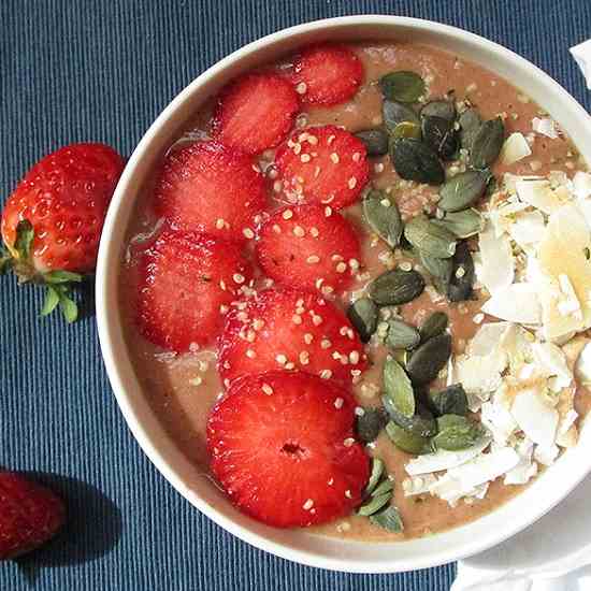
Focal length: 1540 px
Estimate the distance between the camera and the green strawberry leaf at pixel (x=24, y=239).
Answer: 36.0 cm
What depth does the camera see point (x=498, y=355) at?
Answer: 34.2 cm
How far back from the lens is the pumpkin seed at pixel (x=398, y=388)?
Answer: 34.1 cm
